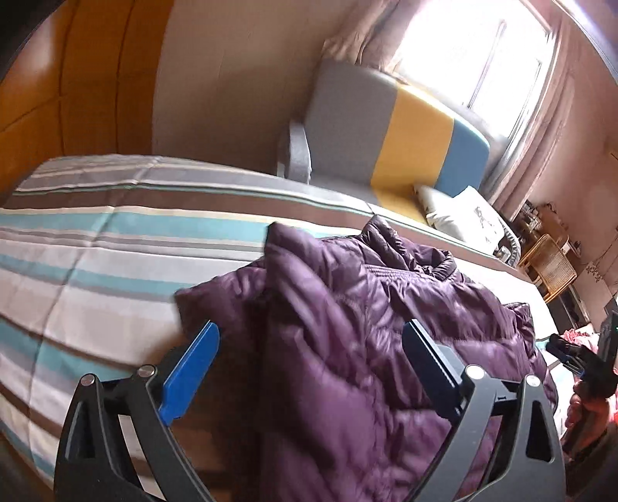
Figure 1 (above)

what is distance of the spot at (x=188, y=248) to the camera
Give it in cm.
25.4 cm
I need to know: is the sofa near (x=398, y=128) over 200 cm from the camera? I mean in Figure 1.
no
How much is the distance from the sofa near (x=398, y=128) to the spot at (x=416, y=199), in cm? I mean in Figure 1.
36.0 cm
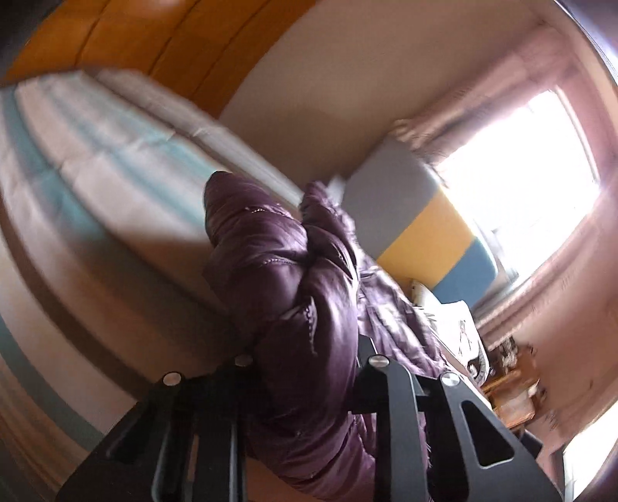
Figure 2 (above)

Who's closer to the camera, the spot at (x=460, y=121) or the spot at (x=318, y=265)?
the spot at (x=318, y=265)
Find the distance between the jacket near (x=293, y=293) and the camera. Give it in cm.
8.6 cm
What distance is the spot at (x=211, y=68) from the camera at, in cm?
86.1 cm
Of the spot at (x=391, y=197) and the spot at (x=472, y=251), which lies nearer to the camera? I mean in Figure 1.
the spot at (x=472, y=251)
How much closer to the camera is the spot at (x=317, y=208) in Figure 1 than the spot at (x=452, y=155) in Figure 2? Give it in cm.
62.1 cm
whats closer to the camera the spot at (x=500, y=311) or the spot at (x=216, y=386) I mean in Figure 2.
the spot at (x=216, y=386)
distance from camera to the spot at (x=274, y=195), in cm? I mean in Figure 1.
37.6 cm
